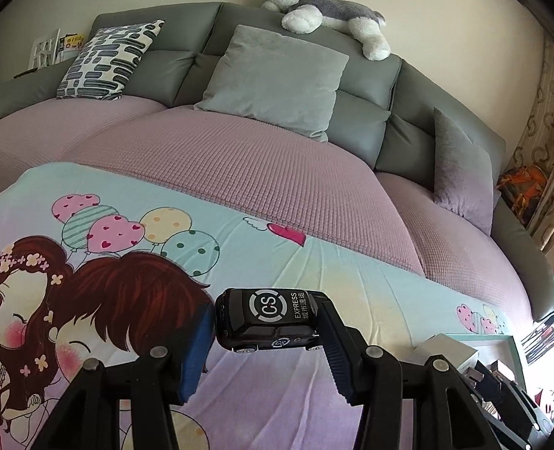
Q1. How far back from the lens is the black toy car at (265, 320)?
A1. about 0.102 meters

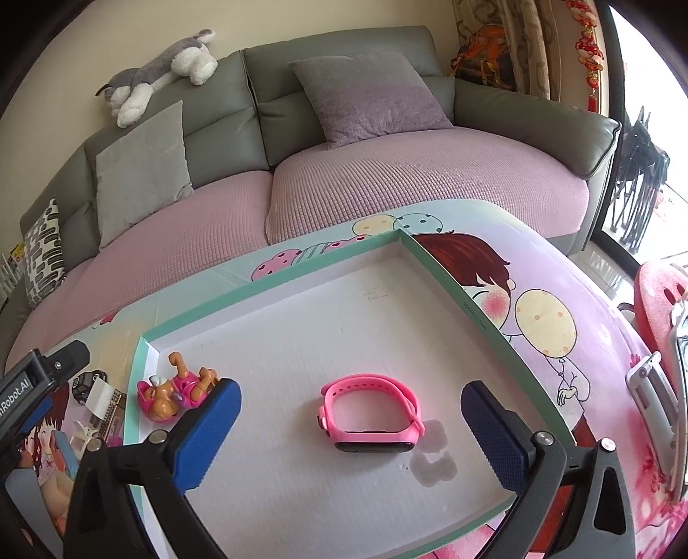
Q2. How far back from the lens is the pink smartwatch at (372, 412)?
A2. about 0.162 meters

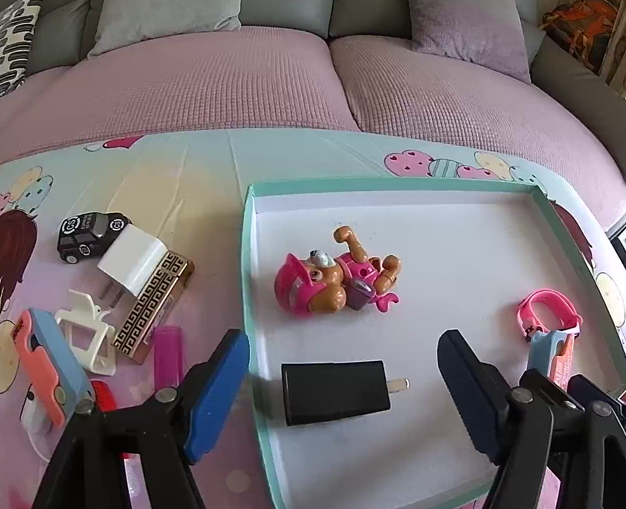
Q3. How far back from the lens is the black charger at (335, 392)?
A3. about 0.132 meters

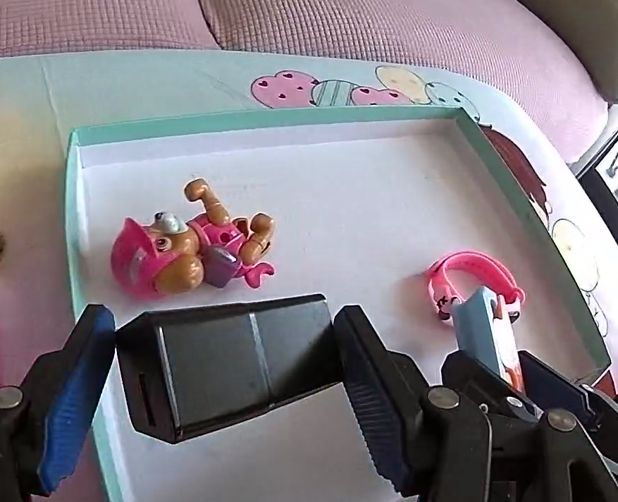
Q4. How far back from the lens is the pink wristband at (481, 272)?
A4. about 0.268 meters

